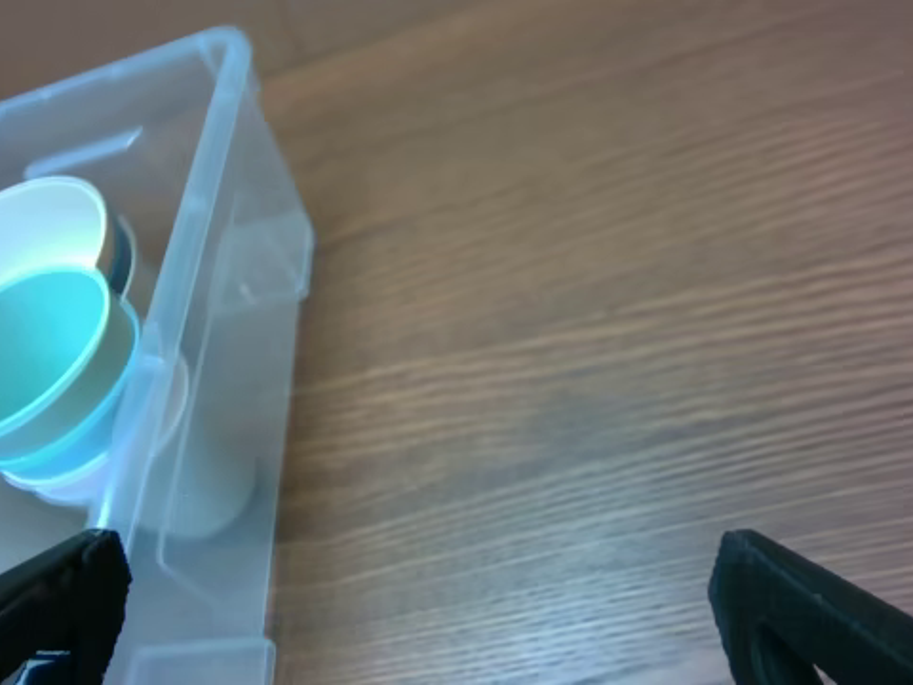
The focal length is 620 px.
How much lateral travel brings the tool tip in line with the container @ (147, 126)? 16.8 centimetres left
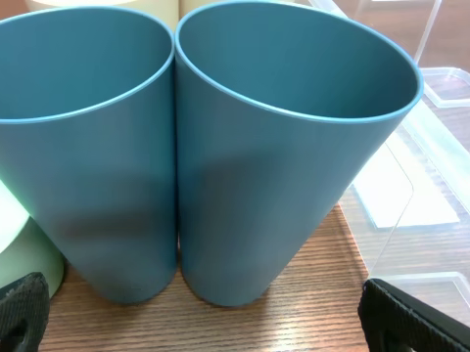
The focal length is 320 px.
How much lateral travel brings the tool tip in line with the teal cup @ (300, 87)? 4.8 centimetres right
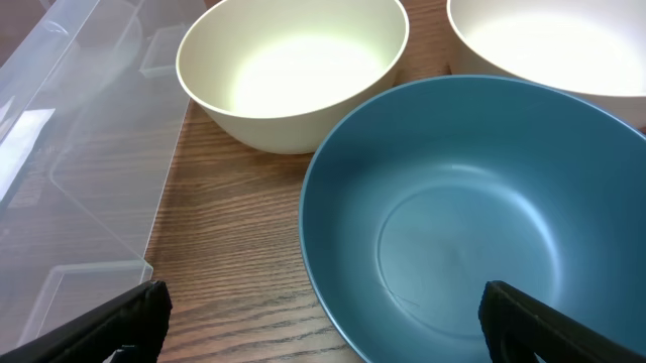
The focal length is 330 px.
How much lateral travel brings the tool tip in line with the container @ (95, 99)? 11.7 centimetres left
